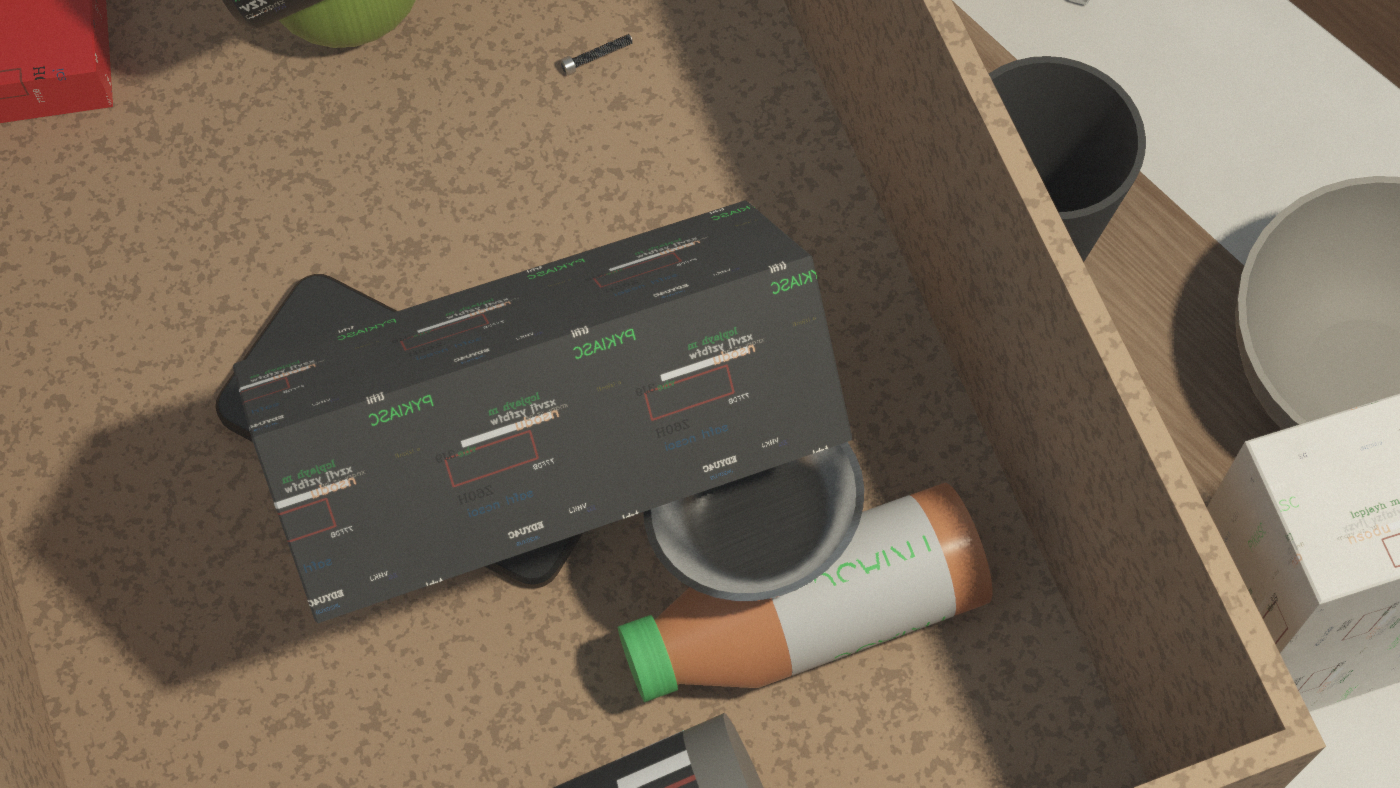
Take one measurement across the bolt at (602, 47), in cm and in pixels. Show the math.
Actual span: about 3.3 cm
Endpoints: (562, 68), (629, 34)
Apparent span = sqrt((629 - 562)^2 + (68 - 34)^2) = 75 px
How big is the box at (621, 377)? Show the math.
Actual span: about 19.6 cm
Endpoints: (271, 494), (823, 310)
Apparent span = sqrt((823 - 271)^2 + (494 - 310)^2) = 582 px
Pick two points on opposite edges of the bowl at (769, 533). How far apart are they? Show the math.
Actual span: about 7.5 cm
Endpoints: (667, 569), (863, 501)
Apparent span = sqrt((863 - 667)^2 + (569 - 501)^2) = 207 px
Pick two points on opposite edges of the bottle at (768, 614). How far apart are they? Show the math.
Actual span: about 13.8 cm
Endpoints: (629, 666), (979, 537)
Apparent span = sqrt((979 - 629)^2 + (666 - 537)^2) = 373 px
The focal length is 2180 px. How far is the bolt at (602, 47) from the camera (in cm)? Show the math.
Depth = focal length * actual span / apparent span = 2180 * 3.3 / 75 = 95.9 cm
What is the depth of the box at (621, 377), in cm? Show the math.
Depth = focal length * actual span / apparent span = 2180 * 19.6 / 582 = 73.4 cm
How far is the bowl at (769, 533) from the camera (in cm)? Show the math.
Depth = focal length * actual span / apparent span = 2180 * 7.5 / 207 = 79.0 cm
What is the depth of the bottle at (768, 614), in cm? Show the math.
Depth = focal length * actual span / apparent span = 2180 * 13.8 / 373 = 80.7 cm
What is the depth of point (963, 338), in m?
0.865
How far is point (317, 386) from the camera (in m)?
0.735
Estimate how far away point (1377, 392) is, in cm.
88.4
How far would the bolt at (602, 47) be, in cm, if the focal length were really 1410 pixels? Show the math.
Depth = focal length * actual span / apparent span = 1410 * 3.3 / 75 = 62.0 cm
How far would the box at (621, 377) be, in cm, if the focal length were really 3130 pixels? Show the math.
Depth = focal length * actual span / apparent span = 3130 * 19.6 / 582 = 105.4 cm
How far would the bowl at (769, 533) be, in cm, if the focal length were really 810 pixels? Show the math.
Depth = focal length * actual span / apparent span = 810 * 7.5 / 207 = 29.3 cm
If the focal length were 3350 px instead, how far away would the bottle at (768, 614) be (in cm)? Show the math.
Depth = focal length * actual span / apparent span = 3350 * 13.8 / 373 = 123.9 cm
